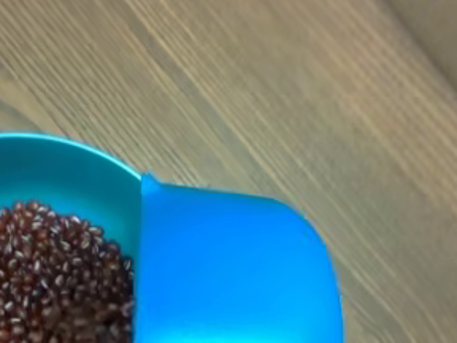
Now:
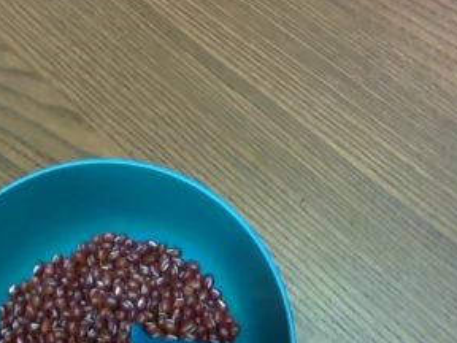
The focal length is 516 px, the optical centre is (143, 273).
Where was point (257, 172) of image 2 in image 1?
[174, 156]
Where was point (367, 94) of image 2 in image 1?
[279, 99]
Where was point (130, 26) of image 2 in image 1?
out of view
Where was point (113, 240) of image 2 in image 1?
[36, 210]
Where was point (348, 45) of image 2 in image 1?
[269, 47]
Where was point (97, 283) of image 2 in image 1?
[16, 253]
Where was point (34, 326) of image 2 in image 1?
out of view
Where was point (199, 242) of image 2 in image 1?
[126, 227]
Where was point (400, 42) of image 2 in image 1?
[313, 56]
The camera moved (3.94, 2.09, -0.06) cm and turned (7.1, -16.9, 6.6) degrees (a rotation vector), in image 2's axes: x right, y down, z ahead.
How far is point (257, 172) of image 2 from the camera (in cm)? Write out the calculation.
Match in image 1: (174, 156)
Lens distortion: small
Without the rotation = (174, 156) rotated by (-7.1, 16.9, -6.6) degrees = (321, 205)
Disparity in x = 321 − 257 = 64 px
Pixels from centre = 321 − 143 = 178 px
Depth = (focal length × move right − pixels from centre × move ahead) / disparity = (516 × 3.94 − 178 × (-0.06)) / 64 = (2033.04 − (-10.68)) / 64 = 2043.72 / 64 = 31.9 cm
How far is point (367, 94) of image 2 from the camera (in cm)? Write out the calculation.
Match in image 1: (279, 99)
Lens distortion: small
Without the rotation = (279, 99) rotated by (-7.1, 16.9, -6.6) degrees = (431, 126)
Disparity in x = 431 − 367 = 64 px
Pixels from centre = 431 − 143 = 288 px
Depth = (focal length × move right − pixels from centre × move ahead) / disparity = (516 × 3.94 − 288 × (-0.06)) / 64 = (2033.04 − (-17.28)) / 64 = 2050.32 / 64 = 32.0 cm
